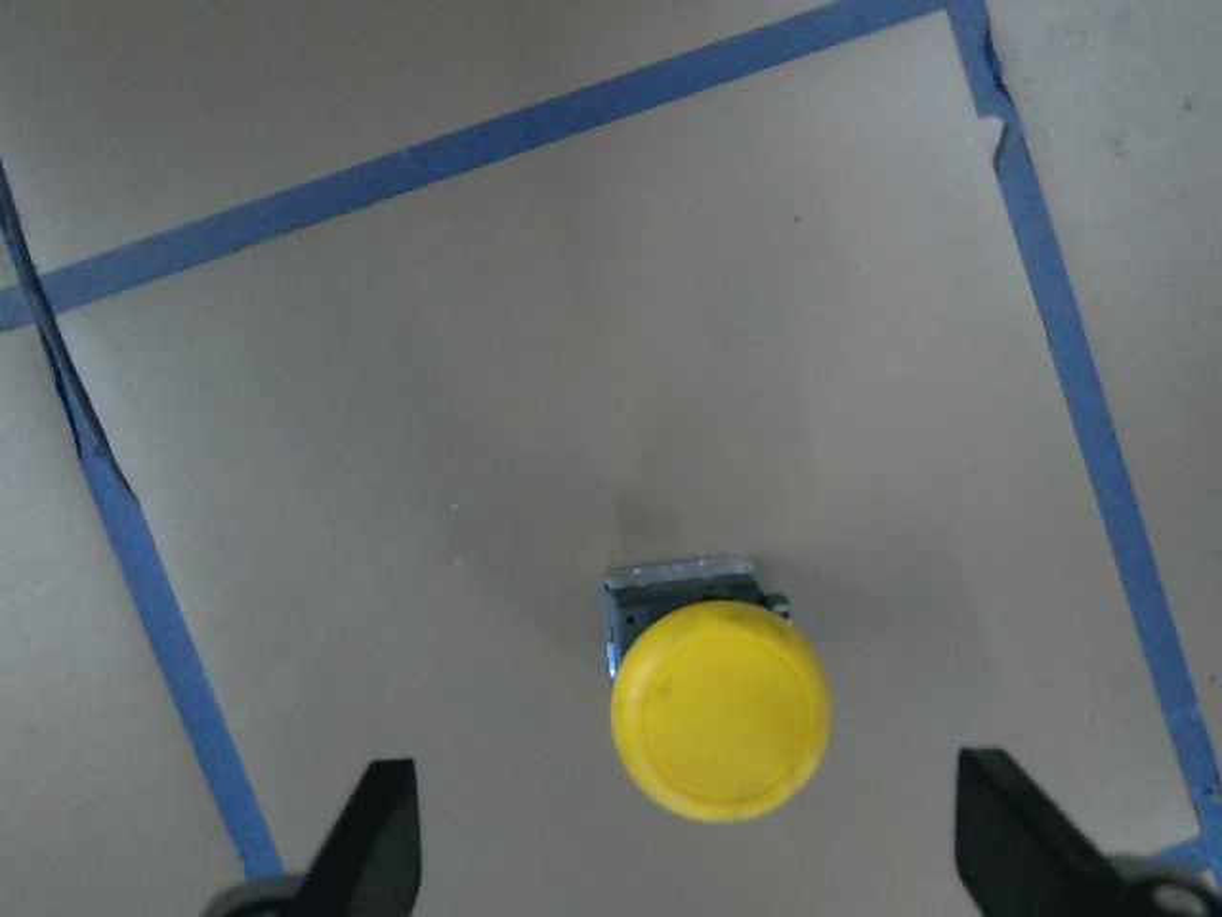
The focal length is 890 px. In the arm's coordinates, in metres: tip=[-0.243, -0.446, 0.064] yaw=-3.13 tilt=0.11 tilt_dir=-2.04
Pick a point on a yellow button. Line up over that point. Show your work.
Yellow button: pixel (718, 698)
Going straight down, the gripper lands at: (680, 778)
Offset right in the picture ≈ 0.006 m
Offset up in the picture ≈ 0.017 m
Picture right, in the arm's axes = (cos(yaw), sin(yaw)) = (cos(-3.13), sin(-3.13)) = (-1.000, -0.012)
Picture up, in the arm's axes = (-sin(yaw), cos(yaw)) = (0.012, -1.000)
Move = offset right × picture right + offset up × picture up = 0.006 × (-1.000, -0.012) + 0.017 × (0.012, -1.000) = (-0.006, -0.017) m
New position = tip + move = (-0.243, -0.446) + (-0.006, -0.017) = (-0.249, -0.463) m
Length of the move = √((-0.006)² + (-0.017)²) = 0.018 m
Lined up before the move (within 0.02 m)? 0.018 < 0.02, so yes
